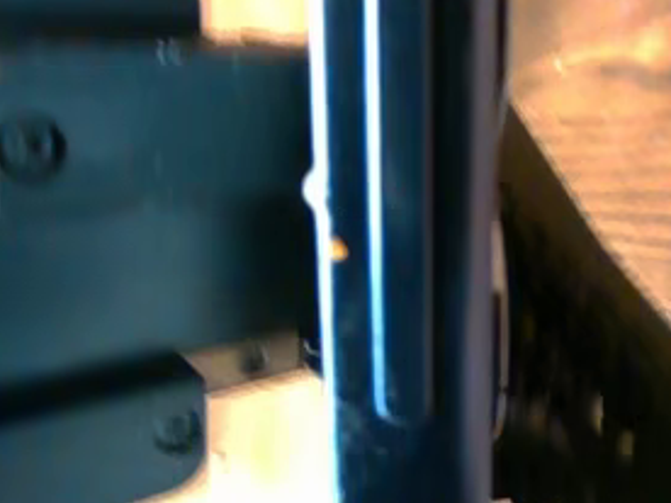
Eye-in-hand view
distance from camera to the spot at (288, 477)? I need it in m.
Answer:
0.562 meters
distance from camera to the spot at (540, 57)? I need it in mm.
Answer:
235 millimeters
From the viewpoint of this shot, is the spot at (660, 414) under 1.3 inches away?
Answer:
no
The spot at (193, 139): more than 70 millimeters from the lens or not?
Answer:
yes
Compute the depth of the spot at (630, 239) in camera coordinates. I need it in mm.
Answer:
199 millimeters
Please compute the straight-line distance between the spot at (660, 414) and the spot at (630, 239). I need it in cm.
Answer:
13.5 centimeters
